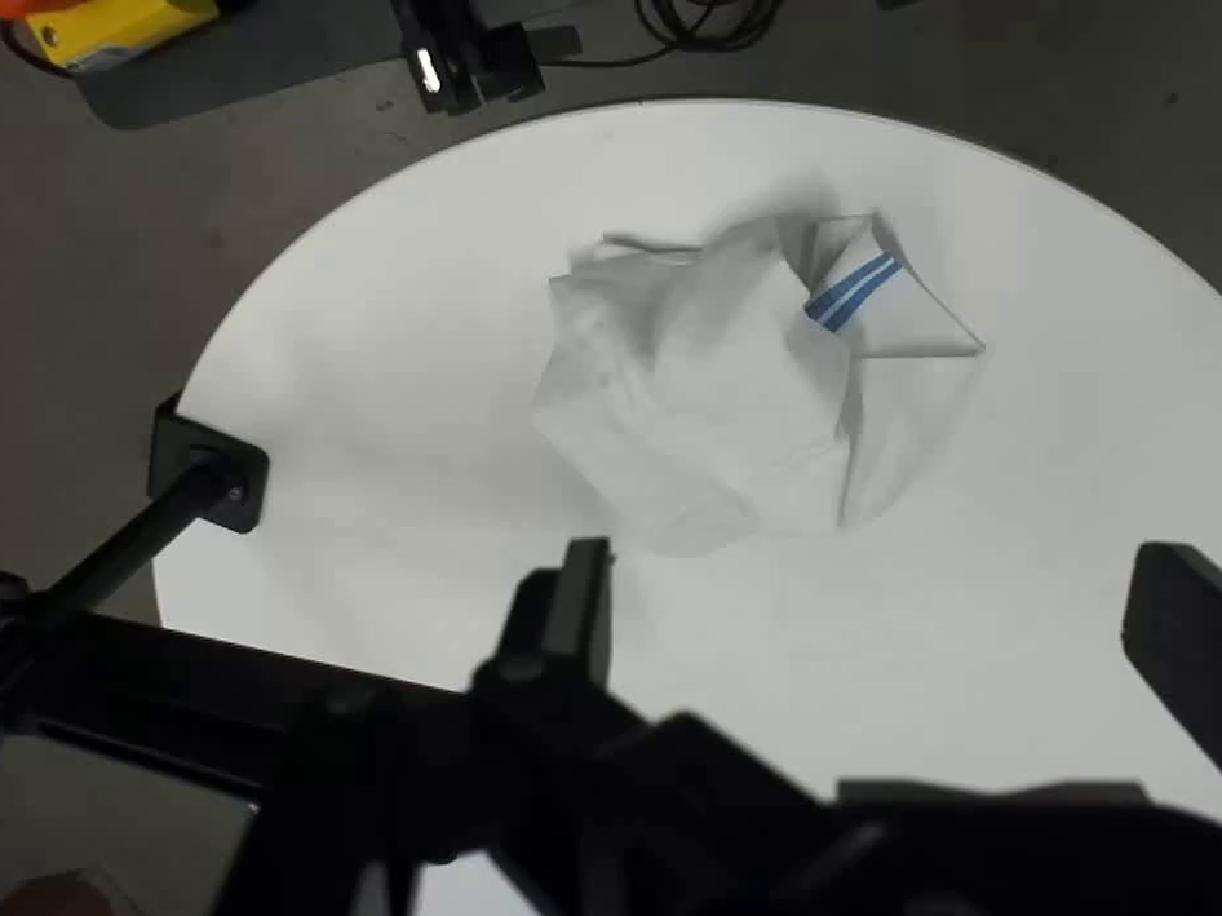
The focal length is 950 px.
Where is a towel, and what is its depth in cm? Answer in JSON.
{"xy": [757, 372], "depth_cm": 50.4}
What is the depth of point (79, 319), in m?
1.558
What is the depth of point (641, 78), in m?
1.204
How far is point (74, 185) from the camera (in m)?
1.444
